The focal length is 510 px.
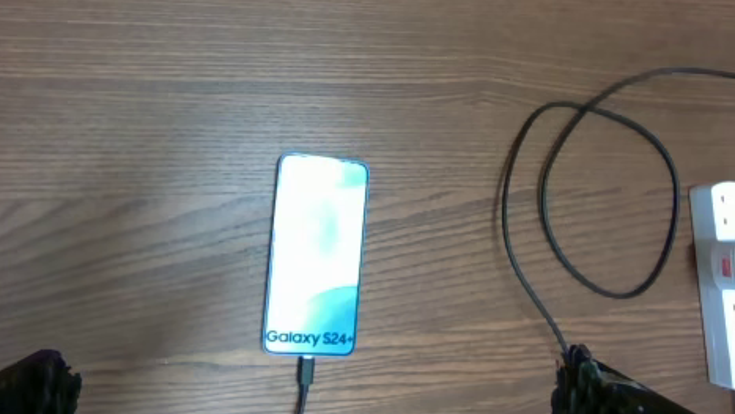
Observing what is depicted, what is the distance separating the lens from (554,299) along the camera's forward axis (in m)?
0.500

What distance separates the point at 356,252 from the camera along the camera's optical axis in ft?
1.384

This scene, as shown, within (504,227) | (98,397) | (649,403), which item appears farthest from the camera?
(504,227)

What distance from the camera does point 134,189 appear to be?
0.371 metres

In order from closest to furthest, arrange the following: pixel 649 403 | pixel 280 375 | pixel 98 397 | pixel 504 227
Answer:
pixel 649 403 → pixel 98 397 → pixel 280 375 → pixel 504 227

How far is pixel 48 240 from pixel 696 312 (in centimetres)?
61.4

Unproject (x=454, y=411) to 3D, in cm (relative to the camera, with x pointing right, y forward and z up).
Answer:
(7.4, 45.6, -17.8)

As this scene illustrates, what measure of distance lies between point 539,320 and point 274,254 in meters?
0.259

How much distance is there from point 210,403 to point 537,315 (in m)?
0.302

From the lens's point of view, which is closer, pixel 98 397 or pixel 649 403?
pixel 649 403

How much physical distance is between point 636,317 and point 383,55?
1.181 ft

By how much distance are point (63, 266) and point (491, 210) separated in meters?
0.359

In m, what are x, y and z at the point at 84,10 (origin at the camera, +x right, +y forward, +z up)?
(-0.214, 0.364, 0.149)

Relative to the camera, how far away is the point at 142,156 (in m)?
0.374

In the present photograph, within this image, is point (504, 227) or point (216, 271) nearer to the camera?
point (216, 271)

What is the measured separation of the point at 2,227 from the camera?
1.109 ft

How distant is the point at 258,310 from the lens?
0.400m

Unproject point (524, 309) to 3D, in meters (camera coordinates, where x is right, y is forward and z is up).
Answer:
(0.143, 0.487, -0.094)

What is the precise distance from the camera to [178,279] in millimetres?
379

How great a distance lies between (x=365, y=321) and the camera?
1.415 ft

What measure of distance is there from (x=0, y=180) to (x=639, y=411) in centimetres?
40.0

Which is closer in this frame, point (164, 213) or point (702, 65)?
point (164, 213)

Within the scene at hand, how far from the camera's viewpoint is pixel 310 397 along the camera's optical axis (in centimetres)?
41.1
